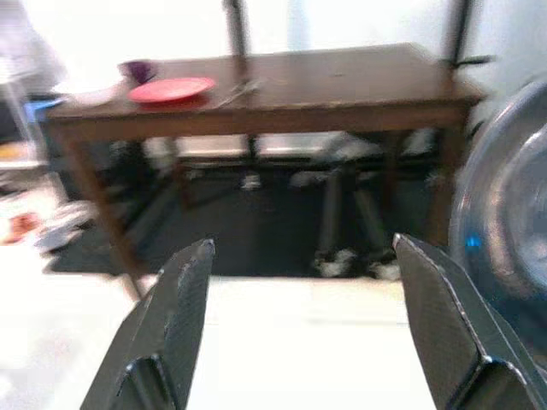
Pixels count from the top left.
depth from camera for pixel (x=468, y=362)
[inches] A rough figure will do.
3
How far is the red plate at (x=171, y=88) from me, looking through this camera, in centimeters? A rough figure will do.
87
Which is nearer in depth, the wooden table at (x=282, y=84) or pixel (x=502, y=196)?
pixel (x=502, y=196)
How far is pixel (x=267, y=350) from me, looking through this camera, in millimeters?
947
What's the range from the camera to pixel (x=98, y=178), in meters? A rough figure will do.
0.91
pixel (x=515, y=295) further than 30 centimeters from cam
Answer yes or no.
No
